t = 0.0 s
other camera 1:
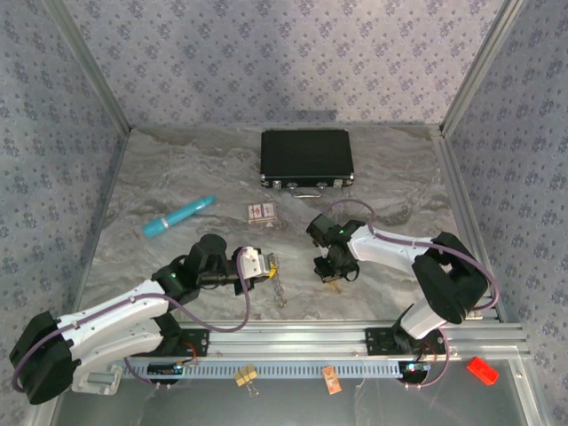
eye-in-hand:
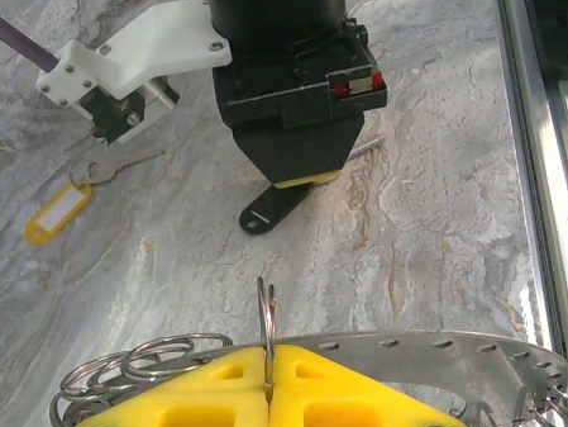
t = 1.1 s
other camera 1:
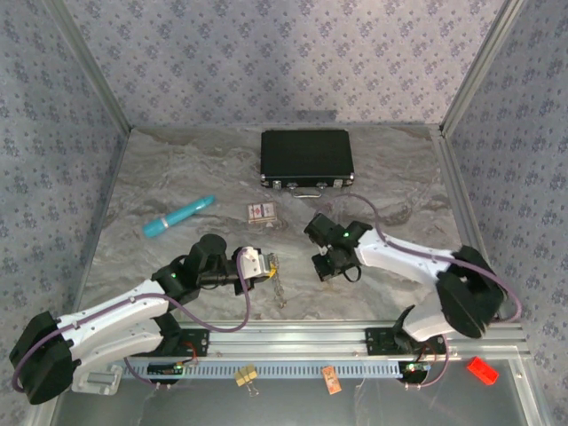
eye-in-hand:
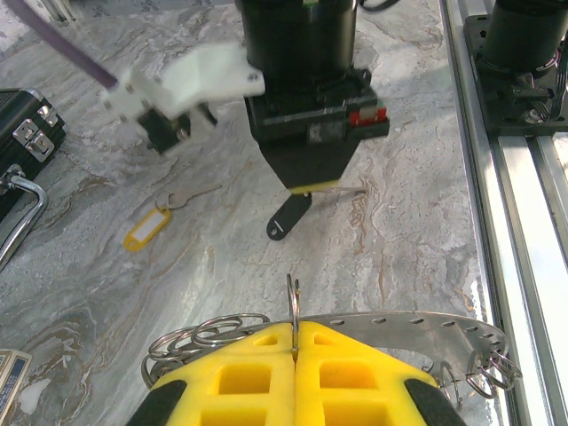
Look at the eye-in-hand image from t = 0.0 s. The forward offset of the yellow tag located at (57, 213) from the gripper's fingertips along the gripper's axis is 7.8 inches.
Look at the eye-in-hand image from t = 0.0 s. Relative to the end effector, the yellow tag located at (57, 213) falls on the left.
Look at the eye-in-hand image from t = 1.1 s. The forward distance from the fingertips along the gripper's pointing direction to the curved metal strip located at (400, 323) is 0.5 inches.
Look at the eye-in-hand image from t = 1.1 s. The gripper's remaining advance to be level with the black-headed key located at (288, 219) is 6.9 inches.
